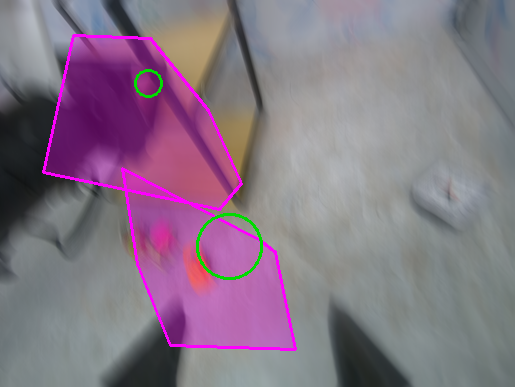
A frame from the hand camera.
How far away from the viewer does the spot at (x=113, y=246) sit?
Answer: about 376 mm
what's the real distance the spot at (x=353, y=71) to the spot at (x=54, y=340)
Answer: about 671 mm
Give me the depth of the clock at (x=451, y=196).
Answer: about 257 mm
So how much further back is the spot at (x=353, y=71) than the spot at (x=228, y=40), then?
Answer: about 168 mm
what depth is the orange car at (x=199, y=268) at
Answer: about 294 mm
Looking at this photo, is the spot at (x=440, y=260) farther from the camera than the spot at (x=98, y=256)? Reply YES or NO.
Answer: NO
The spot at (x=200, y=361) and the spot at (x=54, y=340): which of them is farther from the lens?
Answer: the spot at (x=54, y=340)
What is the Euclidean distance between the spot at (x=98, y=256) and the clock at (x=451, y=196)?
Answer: about 526 mm
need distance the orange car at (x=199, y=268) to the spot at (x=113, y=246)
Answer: about 189 mm
